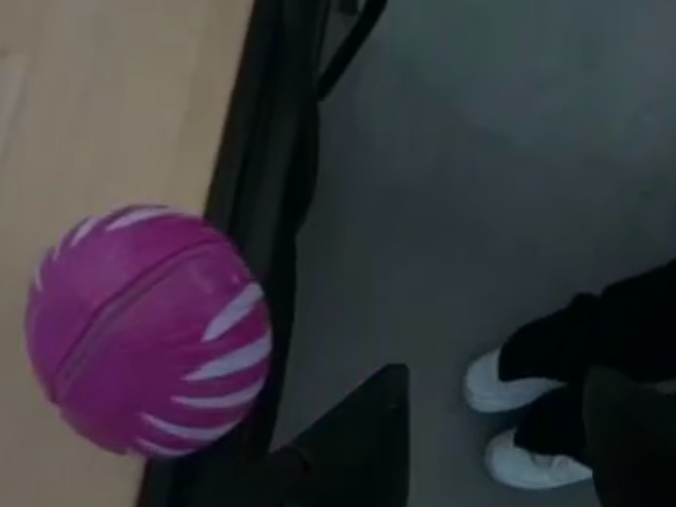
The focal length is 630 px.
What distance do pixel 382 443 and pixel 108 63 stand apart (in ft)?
0.537

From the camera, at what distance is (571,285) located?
0.956 meters

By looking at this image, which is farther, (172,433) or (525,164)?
(525,164)

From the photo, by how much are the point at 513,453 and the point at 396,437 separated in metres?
0.794

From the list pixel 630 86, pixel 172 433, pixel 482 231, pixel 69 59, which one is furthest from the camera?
pixel 630 86

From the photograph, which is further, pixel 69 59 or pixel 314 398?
pixel 314 398

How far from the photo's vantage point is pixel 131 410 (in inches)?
5.45

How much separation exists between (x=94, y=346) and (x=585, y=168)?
999 millimetres

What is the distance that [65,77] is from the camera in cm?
20.1

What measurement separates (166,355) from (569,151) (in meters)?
0.995

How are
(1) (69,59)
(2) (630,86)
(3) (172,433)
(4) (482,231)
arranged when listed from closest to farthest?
1. (3) (172,433)
2. (1) (69,59)
3. (4) (482,231)
4. (2) (630,86)

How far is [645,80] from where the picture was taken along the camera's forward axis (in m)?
1.049

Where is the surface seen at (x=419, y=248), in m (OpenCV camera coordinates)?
(0.129, -0.007, 0.973)

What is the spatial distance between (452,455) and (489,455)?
0.219ft

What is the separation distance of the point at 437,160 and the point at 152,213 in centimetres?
90.0

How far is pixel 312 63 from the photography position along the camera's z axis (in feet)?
0.648

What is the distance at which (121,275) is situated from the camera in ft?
0.449

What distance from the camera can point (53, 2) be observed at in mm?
208

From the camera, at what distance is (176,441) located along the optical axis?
0.469 feet

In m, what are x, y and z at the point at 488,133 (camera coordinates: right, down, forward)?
(0.248, -0.197, 1.023)

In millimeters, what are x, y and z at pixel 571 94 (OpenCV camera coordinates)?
(399, -272, 1042)

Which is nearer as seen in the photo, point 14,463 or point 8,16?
point 14,463

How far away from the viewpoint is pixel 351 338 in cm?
94.0
